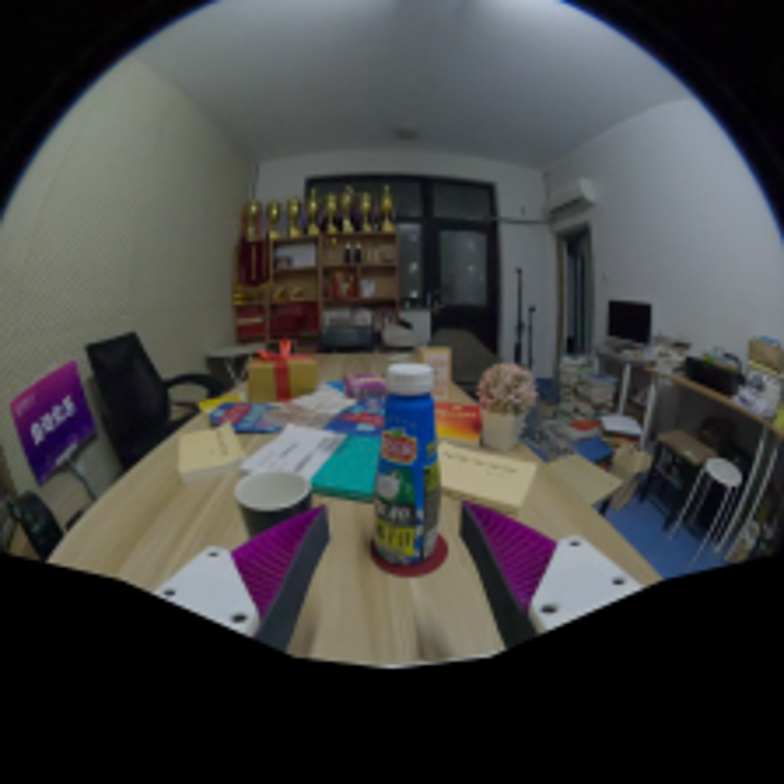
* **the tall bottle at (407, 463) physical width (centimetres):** 5.1
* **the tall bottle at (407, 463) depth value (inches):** 10.6
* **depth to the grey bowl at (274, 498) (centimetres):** 30.5
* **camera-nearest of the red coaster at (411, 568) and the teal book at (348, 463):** red coaster
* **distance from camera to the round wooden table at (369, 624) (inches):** 8.7
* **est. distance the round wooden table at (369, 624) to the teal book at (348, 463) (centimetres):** 30.3
